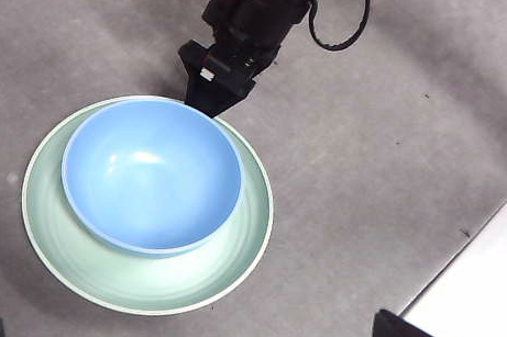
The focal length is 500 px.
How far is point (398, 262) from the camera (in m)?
0.43
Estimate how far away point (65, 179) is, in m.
0.36
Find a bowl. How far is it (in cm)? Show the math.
Position in the image: (151, 173)
Edge pixels: (62, 177), (242, 177)
Size in the image = 242 - 62 = 180 px
Actual size ≈ 14.0 cm
Distance from the camera = focal length · actual size / size in the image = 500 · 14.0 / 180 = 38.9 cm
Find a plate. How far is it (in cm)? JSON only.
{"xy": [162, 284], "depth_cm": 37.3}
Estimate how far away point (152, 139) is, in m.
0.43
